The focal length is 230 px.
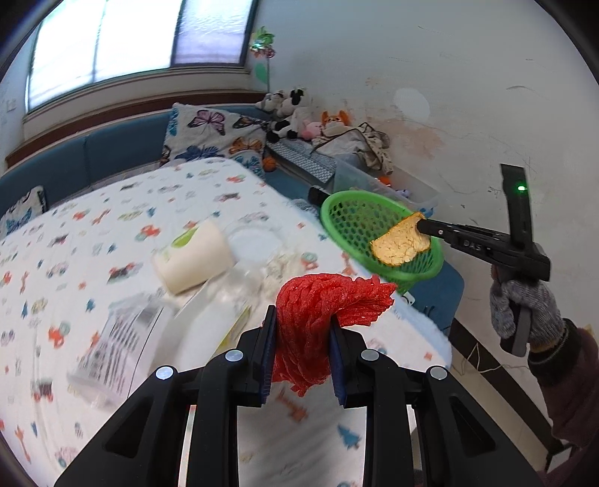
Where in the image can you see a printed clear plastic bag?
(116, 341)

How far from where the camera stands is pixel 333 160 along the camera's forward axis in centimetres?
106.0

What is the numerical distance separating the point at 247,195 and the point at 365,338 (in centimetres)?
34.8

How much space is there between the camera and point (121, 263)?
26.3cm

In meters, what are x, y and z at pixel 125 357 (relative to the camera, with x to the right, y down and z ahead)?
(-0.140, 0.083, 0.134)

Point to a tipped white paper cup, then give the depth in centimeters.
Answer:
(191, 257), 23.1 centimeters

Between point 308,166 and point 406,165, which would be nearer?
point 406,165

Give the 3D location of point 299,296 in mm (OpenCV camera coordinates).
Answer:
(0, 21, 116)

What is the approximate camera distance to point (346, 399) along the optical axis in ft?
0.210

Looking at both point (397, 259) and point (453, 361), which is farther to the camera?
point (453, 361)

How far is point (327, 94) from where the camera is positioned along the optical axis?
1129mm

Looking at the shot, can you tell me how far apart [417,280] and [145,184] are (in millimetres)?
590

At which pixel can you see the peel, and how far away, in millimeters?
(398, 244), 281 millimeters

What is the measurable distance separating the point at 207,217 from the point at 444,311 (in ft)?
2.728

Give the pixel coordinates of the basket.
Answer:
(344, 217)

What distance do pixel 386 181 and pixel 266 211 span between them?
0.820 meters

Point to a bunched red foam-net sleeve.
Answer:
(322, 310)

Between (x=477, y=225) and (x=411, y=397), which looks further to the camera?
(x=477, y=225)

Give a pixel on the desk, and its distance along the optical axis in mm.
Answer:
(112,209), 345 mm

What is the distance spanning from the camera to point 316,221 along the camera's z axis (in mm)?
416

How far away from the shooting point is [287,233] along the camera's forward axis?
0.378 m

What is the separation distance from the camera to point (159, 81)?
3.790 ft
